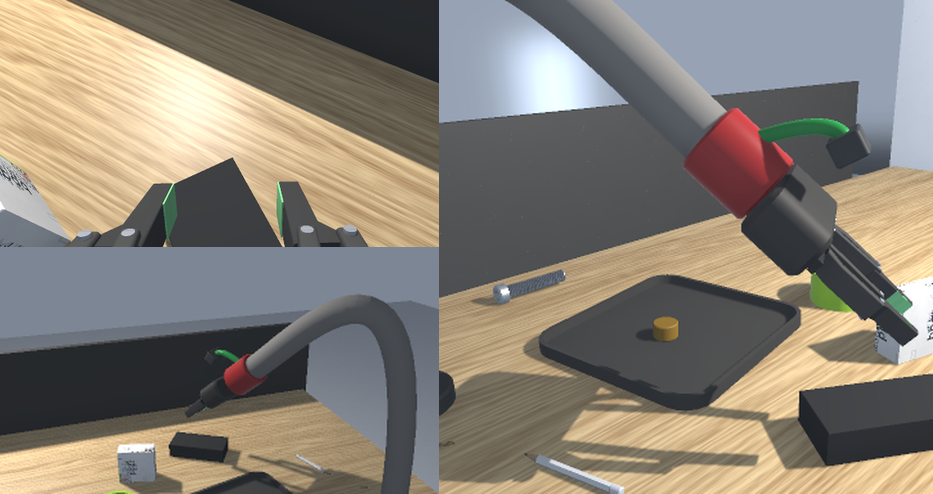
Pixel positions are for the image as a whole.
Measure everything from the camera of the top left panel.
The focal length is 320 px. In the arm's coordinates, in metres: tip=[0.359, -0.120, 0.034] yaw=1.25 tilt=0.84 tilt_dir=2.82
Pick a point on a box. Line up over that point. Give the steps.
Box: at (227, 239)
Going straight down, the gripper lands at: (233, 239)
Error right in the picture ≈ -0.004 m
Error up in the picture ≈ 0.001 m
Picture right, in the arm's axes = (cos(yaw), sin(yaw)) = (cos(1.25), sin(1.25)) = (0.315, 0.949)
Picture up, in the arm's axes = (-sin(yaw), cos(yaw)) = (-0.949, 0.315)
Move = error right * picture right + error up * picture up = -0.004 * (0.315, 0.949) + 0.001 * (-0.949, 0.315) = (-0.002, -0.003) m
Target = tip + move = (0.359, -0.120) + (-0.002, -0.003) = (0.357, -0.123) m
Length of the move = sqrt((-0.002)^2 + (-0.003)^2) = 0.004 m
Lined up before the move (within 0.02 m)? 0.004 < 0.02, so yes
